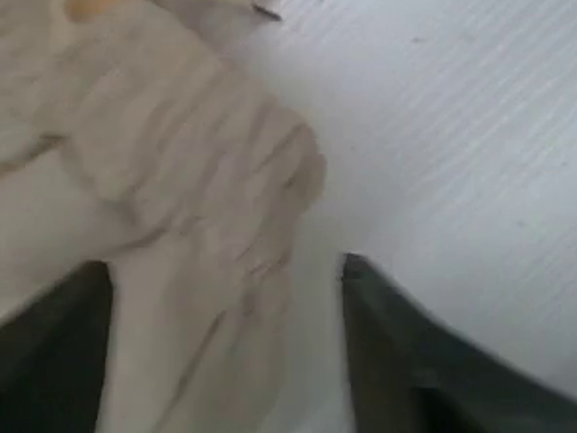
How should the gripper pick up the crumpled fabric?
It should pinch a raised fold gently between the fingers and lift slowly.
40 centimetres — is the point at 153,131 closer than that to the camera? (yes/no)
yes
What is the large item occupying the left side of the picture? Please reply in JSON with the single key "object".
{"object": "beige cloth"}
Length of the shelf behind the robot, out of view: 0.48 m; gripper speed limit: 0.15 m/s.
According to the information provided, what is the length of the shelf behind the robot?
0.48 m
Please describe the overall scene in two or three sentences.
A wrinkled beige piece of fabric lies on a pale, whitish surface with faint diagonal lines. Two dark, blurred gripper fingers reach in from the bottom of the view. The image is somewhat soft and out of focus.
